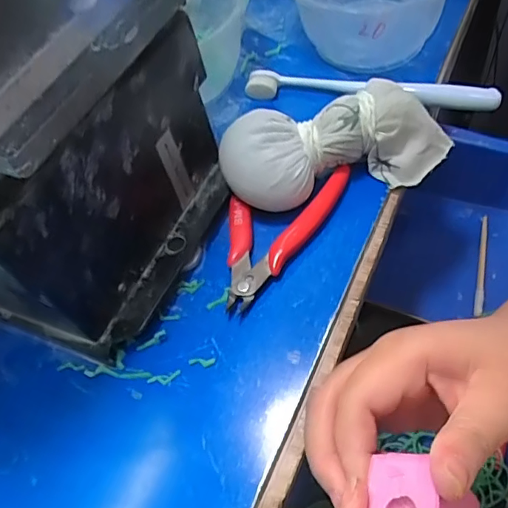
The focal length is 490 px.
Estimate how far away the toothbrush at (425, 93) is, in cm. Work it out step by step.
Edges: (246, 84), (501, 98)
Actual span parallel to the image plane ≈ 18.6 cm
Apparent span = √((501 - 246)² + (98 - 84)²) = 255 px
Distance = focal length × actual span / apparent span = 490 × 18.6 / 255 = 35.7 cm
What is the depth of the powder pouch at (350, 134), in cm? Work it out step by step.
Edges: (223, 176), (436, 122)
Actual span parallel to the image plane ≈ 14.0 cm
Apparent span = √((436 - 223)² + (176 - 122)²) = 220 px
Distance = focal length × actual span / apparent span = 490 × 14.0 / 220 = 31.2 cm
